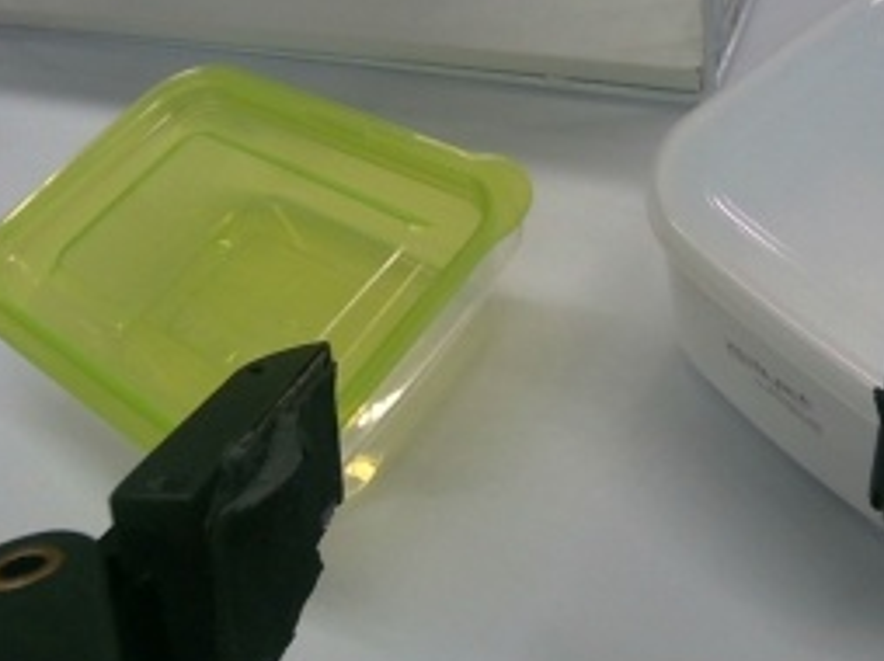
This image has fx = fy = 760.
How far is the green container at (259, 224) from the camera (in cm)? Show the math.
True size ~ 11.2 cm
Opposite edges: (109, 419), (355, 112)
Size in pixels = sqrt((355 - 109)**2 + (419 - 112)**2) = 393 px
Distance = focal length * true size / size in pixels = 760 * 11.2 / 393 = 21.7 cm
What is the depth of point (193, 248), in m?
0.239
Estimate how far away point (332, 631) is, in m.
0.201
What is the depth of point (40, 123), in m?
0.353
